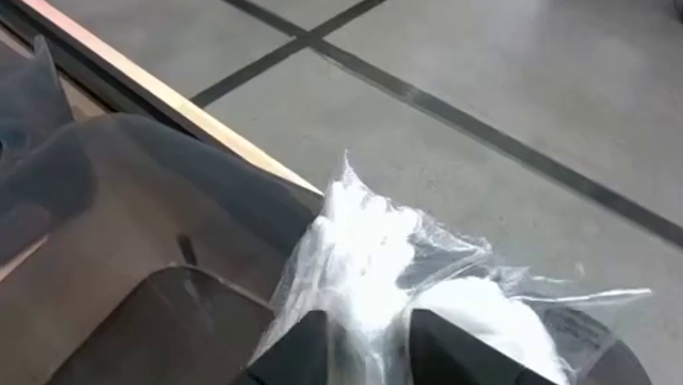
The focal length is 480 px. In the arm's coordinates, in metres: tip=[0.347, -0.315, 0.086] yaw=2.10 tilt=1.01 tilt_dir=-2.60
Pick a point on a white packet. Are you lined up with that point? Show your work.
White packet: at (415, 293)
Spot straight below the gripper: (376, 334)
Gap right in the image ≈ 0.010 m
Gap up in the image ≈ 0.011 m
Image right, in the arm's axes = (cos(yaw), sin(yaw)) = (cos(2.10), sin(2.10)) = (-0.505, 0.863)
Image up, in the arm's axes = (-sin(yaw), cos(yaw)) = (-0.863, -0.505)
Move = gap right × image right + gap up × image up = 0.010 × (-0.505, 0.863) + 0.011 × (-0.863, -0.505) = (-0.015, 0.003) m
Goal = tip + move = (0.347, -0.315) + (-0.015, 0.003) = (0.332, -0.312) m
Distance to move = √((-0.015)² + 0.003²) = 0.015 m
Lined up (within 0.02 m)? 0.015 < 0.02, so yes
